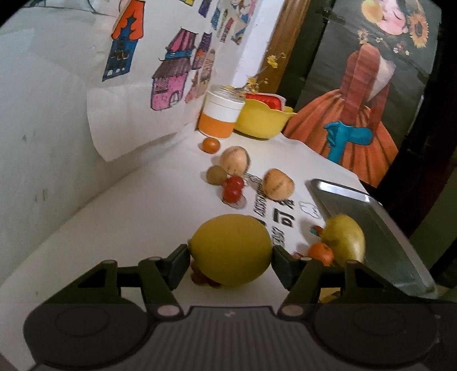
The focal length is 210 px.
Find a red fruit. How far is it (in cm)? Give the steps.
Pixel: (232, 193)
Edges: (225, 201), (237, 186)
Size in pixels = √((237 - 225)² + (201 - 186)²) = 19 px
Real size ≈ 2.3 cm
Depth = focal length · real size / size in pixels = 210 · 2.3 / 19 = 25.4 cm
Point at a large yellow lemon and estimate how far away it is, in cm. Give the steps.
Pixel: (230, 247)
Edges: (199, 268), (266, 230)
Size in pixels = √((266 - 199)² + (268 - 230)²) = 77 px
Real size ≈ 5.3 cm
Depth = focal length · real size / size in pixels = 210 · 5.3 / 77 = 14.5 cm
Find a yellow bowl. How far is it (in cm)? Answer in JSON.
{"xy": [259, 121], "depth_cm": 49.0}
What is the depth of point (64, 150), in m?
0.132
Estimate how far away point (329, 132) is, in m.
0.854
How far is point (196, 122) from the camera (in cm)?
44.8
